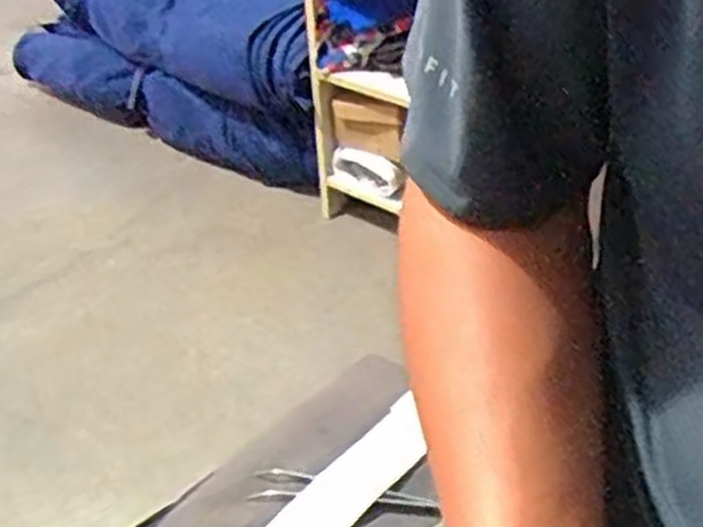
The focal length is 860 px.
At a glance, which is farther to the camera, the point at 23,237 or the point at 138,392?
the point at 23,237

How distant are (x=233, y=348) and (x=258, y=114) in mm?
468

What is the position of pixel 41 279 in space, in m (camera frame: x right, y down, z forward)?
(-0.544, 0.028, 1.503)

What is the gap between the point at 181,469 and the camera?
1.20m

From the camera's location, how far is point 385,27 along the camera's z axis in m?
1.39

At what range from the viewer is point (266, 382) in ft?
4.37

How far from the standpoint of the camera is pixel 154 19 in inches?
68.56

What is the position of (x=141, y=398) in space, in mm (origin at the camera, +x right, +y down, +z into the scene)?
(-322, 206, 1317)

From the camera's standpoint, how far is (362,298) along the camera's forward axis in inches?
57.42

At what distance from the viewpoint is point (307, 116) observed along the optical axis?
1.55 meters

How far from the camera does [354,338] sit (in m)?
1.39

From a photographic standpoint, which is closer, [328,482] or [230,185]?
[328,482]

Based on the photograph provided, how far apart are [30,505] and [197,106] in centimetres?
84.1

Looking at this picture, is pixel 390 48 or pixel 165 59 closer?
pixel 390 48

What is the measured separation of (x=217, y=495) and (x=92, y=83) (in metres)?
1.51

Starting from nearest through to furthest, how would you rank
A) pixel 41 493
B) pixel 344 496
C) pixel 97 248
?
pixel 344 496
pixel 41 493
pixel 97 248

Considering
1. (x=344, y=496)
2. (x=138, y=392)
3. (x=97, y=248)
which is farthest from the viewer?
(x=97, y=248)

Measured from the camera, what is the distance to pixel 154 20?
68.61 inches

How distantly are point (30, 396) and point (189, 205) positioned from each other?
0.53 m

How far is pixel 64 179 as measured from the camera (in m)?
1.75

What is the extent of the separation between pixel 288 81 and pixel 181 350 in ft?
1.68

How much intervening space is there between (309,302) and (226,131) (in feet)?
1.39

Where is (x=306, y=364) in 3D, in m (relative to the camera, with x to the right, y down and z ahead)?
(-0.072, 0.159, 1.359)
